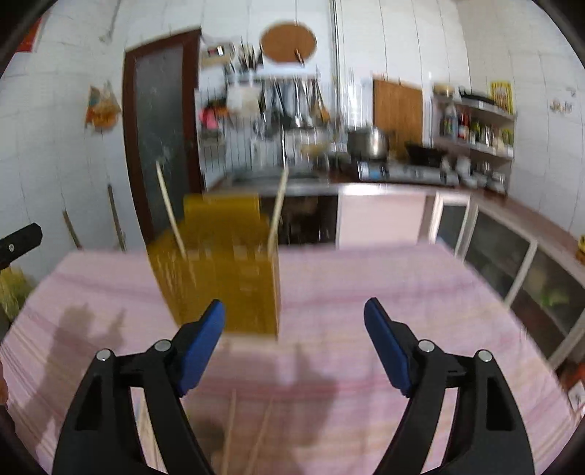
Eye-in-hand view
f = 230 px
Q: From the viewpoint of this shot, is the yellow slatted plastic holder at (223, 277) under 500 mm away? Write 1 for yes and 0 for no.
A: 1
Q: When you look at this photo, can you tell me which of the two, the pot at (368, 142) or the dark brown door at (157, 128), is positioned farther away from the camera that took it? Reply in plain English.
A: Of the pot at (368, 142) and the dark brown door at (157, 128), the more remote from the camera is the dark brown door.
Q: depth of the spot at pixel (226, 396)
Reply in plain English.
A: The spot at pixel (226, 396) sits 193 mm from the camera.
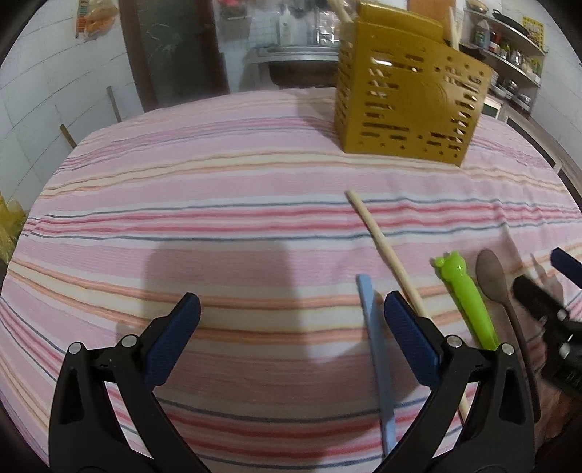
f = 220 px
Q: From the viewpoint of this shot, is the pink striped tablecloth at (218, 204) under 200 mm away? Write 1 for yes and 0 for no.
A: 1
Q: When you look at this photo, can you tell me which of the two, the green frog-topped utensil at (466, 302) or the spot at pixel (272, 422), is positioned farther away from the camera that took it? Reply in plain English.
A: Of the green frog-topped utensil at (466, 302) and the spot at pixel (272, 422), the more remote from the camera is the green frog-topped utensil at (466, 302).
Q: depth of the yellow slotted utensil holder at (407, 106)
Reply in plain English.
A: The yellow slotted utensil holder at (407, 106) sits 159 mm from the camera.
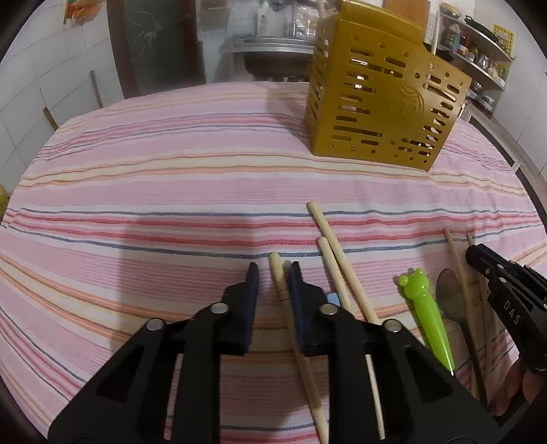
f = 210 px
Q: From the viewpoint of this shot, is the spot at pixel (316, 283) under 60 mm away? Write 1 for yes and 0 for no.
A: 0
Q: When you look at this photo, can you tell me which of the two, the spot at pixel (237, 329) or the spot at pixel (411, 291), is positioned farther away from the camera that took it? Reply in plain English.
A: Of the spot at pixel (237, 329) and the spot at pixel (411, 291), the more remote from the camera is the spot at pixel (411, 291).
Q: depth of the spot at pixel (235, 137)
Reply in plain English.
A: The spot at pixel (235, 137) sits 197 mm from the camera.
